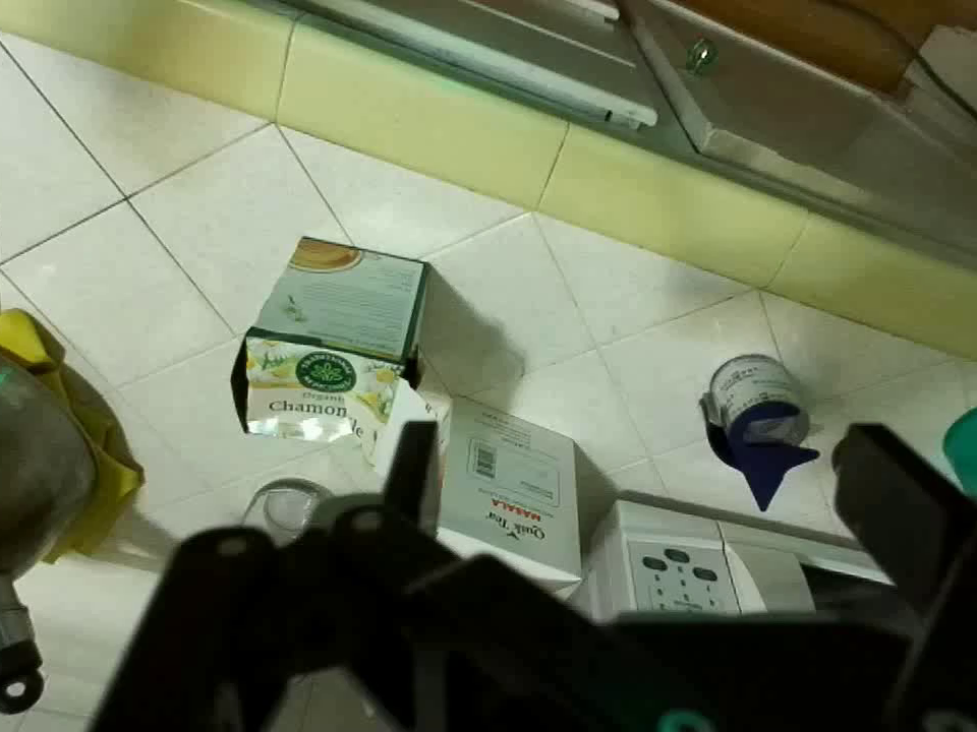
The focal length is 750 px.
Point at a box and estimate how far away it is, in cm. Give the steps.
Location: (325, 354)
Edge pixels: (250, 328), (410, 364)
Apparent size = sqrt((410 - 250)^2 + (364 - 328)^2) = 164 px
Actual size ≈ 8.1 cm
Depth = focal length * actual size / apparent size = 750 * 8.1 / 164 = 37.0 cm
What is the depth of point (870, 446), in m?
0.146
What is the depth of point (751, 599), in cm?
50.1
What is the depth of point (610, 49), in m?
0.472
